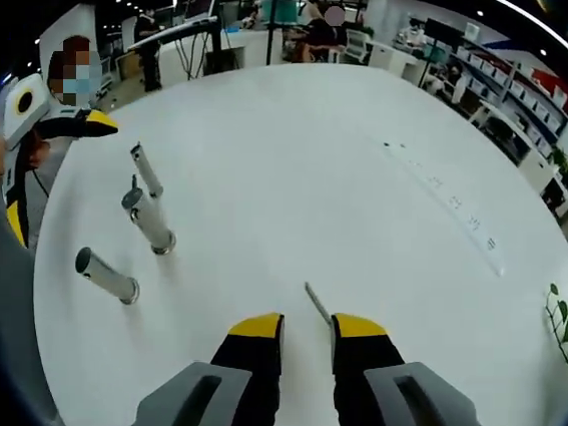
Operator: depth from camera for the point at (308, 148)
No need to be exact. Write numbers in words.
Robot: twenty-seven centimetres
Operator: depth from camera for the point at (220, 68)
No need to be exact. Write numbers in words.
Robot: sixty-nine centimetres
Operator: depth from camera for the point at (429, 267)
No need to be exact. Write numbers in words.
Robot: seventeen centimetres
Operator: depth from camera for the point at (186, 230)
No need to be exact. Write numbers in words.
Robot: eighteen centimetres
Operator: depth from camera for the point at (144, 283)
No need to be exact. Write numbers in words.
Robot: fifteen centimetres
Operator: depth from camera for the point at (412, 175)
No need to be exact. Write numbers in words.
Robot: twenty-five centimetres
